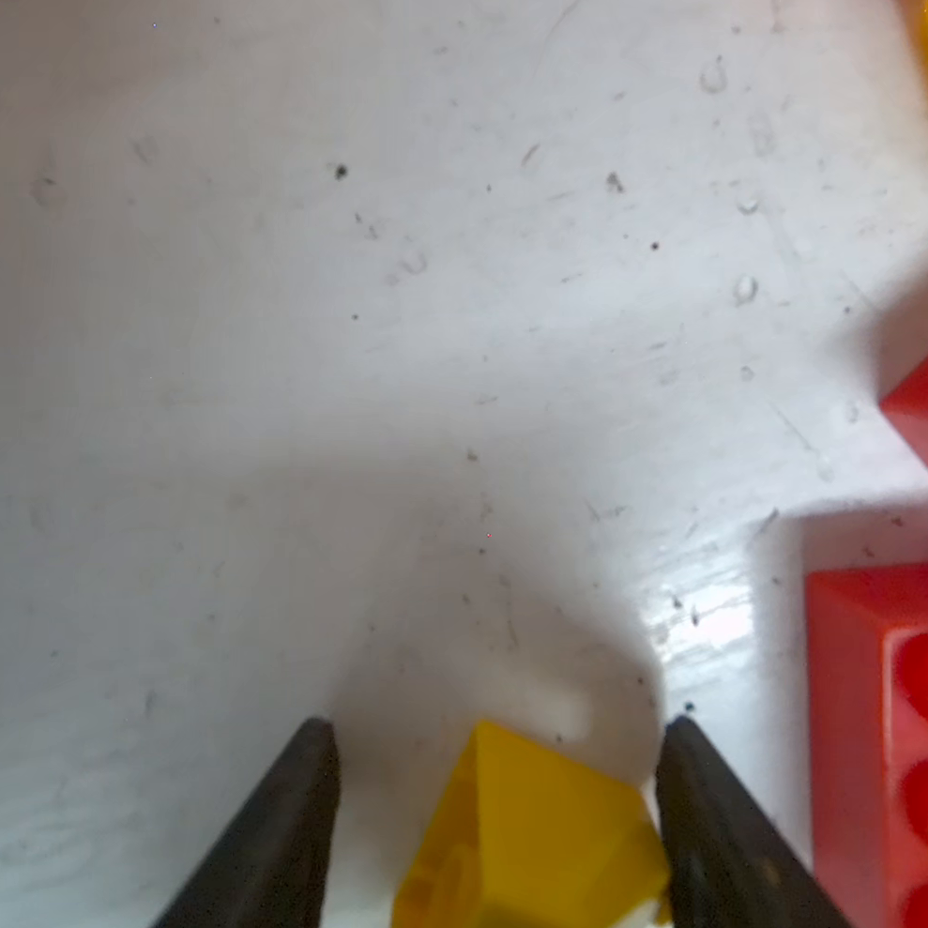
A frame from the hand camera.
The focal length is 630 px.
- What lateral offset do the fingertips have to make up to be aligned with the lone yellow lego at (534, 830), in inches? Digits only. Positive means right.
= 0.2
